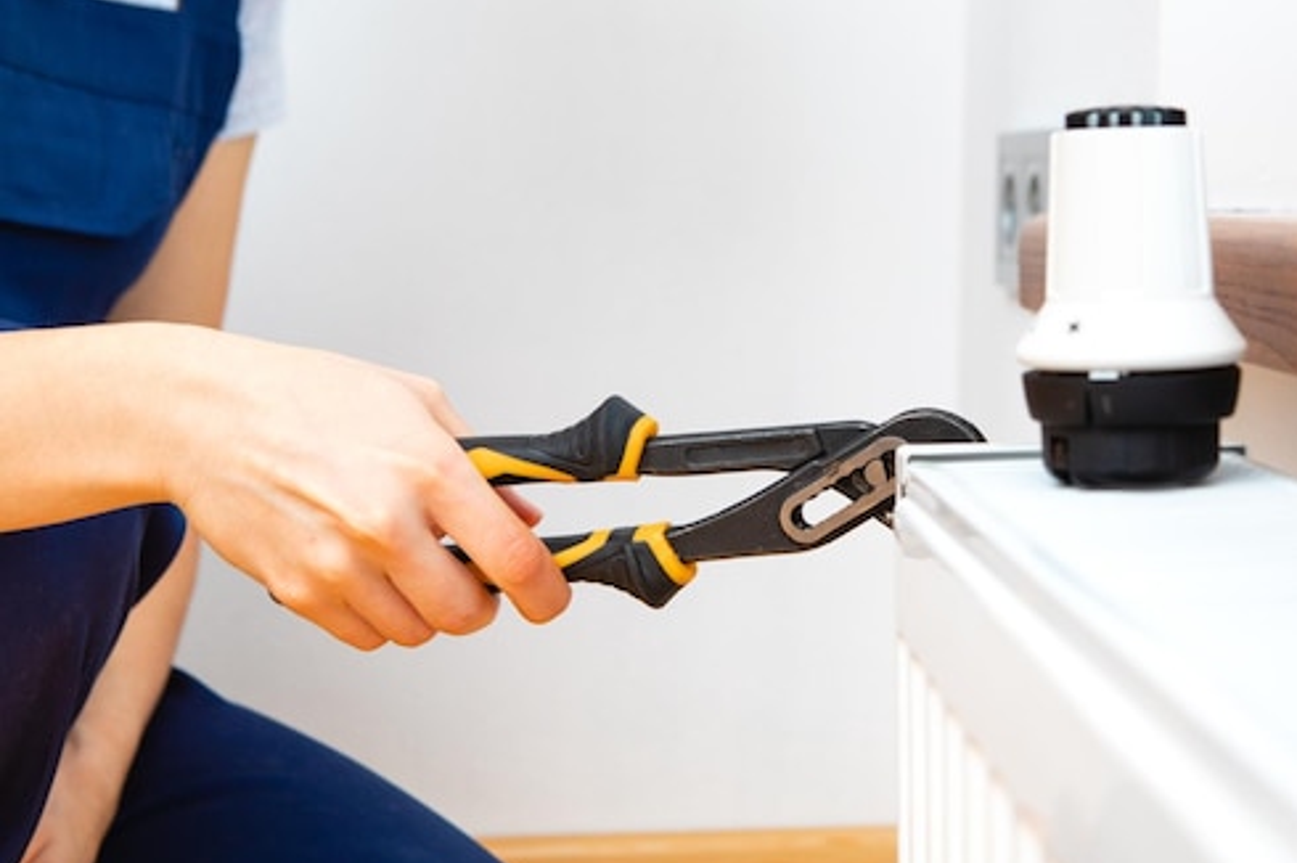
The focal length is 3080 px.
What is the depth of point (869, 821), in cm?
180.4
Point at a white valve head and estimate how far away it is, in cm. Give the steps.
Pixel: (1128, 305)
Opposite edges: (1126, 107), (1134, 483)
Size in the image = sqrt((1134 - 1126)^2 + (483 - 107)^2) = 376 px
Actual size: about 10.2 cm
Distance = focal length * actual size / size in the image = 3080 * 10.2 / 376 = 83.6 cm
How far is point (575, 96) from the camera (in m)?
1.704
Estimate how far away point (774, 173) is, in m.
1.725
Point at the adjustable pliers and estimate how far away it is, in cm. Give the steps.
Pixel: (715, 451)
Opposite edges: (456, 551), (980, 440)
Size in the image = sqrt((980 - 456)^2 + (551 - 440)^2) = 536 px
Actual size: about 16.3 cm
Distance = focal length * actual size / size in the image = 3080 * 16.3 / 536 = 93.7 cm
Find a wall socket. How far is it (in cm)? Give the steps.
Pixel: (1017, 197)
Opposite edges: (1004, 287), (1028, 131)
Size in the image = sqrt((1028 - 1004)^2 + (287 - 131)^2) = 158 px
Actual size: about 7.8 cm
Distance = focal length * actual size / size in the image = 3080 * 7.8 / 158 = 152.1 cm
